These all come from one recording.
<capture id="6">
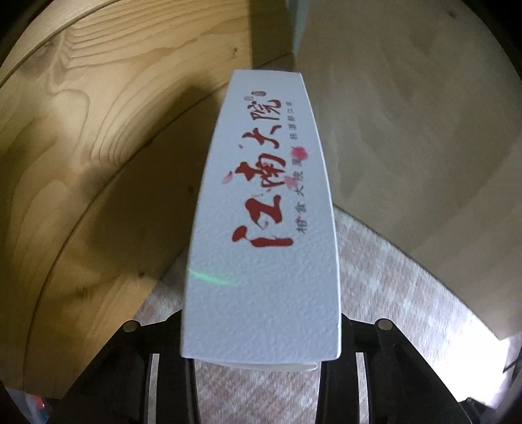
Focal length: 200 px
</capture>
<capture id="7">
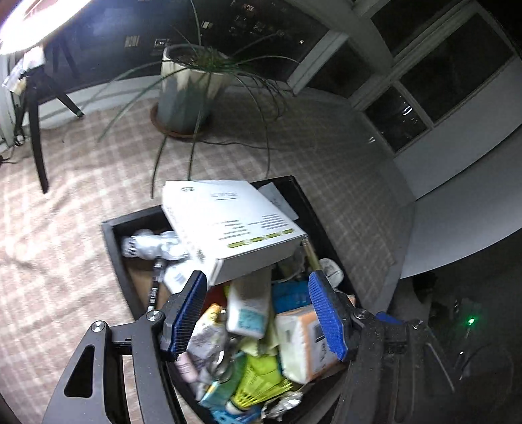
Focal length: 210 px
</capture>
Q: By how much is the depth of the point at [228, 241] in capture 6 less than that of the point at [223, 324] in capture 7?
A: 12.1 centimeters.
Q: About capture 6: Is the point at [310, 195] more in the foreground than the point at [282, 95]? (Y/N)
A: Y.
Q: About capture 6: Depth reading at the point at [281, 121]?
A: 8.5 centimeters.
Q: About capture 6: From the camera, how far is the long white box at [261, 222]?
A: 6.3 centimeters.
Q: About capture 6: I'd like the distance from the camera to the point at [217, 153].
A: 7.6 centimeters.
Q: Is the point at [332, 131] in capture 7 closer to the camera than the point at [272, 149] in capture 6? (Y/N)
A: N.
